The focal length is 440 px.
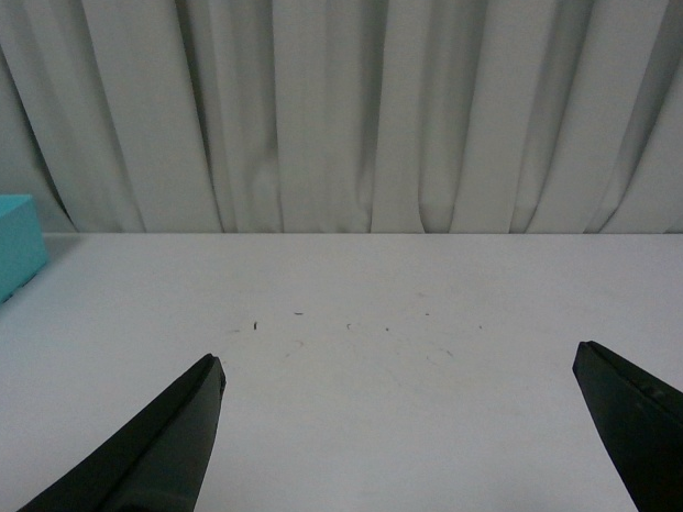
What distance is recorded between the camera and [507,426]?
1.264ft

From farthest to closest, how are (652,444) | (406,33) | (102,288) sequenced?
(102,288) > (406,33) > (652,444)

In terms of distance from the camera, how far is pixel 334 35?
502 mm

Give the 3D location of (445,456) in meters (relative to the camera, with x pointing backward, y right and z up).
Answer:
(-0.361, 0.087, -0.167)

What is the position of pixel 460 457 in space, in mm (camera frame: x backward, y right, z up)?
(-360, 99, -168)

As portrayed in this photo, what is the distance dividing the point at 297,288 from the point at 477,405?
25.9cm

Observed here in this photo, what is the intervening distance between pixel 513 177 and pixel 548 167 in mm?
53

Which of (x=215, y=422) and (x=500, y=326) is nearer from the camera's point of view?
(x=215, y=422)

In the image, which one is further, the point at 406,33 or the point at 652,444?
the point at 406,33

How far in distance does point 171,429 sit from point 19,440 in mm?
411

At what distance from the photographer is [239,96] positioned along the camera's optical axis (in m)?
0.551

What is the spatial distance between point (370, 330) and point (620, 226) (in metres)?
0.426

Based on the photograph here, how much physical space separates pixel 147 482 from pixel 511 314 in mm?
514

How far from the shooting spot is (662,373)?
0.440 metres

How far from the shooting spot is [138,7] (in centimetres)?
48.2

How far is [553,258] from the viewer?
61.6 cm

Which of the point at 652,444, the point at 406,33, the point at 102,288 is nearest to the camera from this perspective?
the point at 652,444

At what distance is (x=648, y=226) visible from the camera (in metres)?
0.642

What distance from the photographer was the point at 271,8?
48.6 centimetres

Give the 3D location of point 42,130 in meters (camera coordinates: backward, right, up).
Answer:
(-0.564, -0.387, 0.163)

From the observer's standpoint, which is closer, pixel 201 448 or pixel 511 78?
pixel 201 448

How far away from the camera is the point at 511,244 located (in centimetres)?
64.3

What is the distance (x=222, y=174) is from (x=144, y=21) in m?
0.198
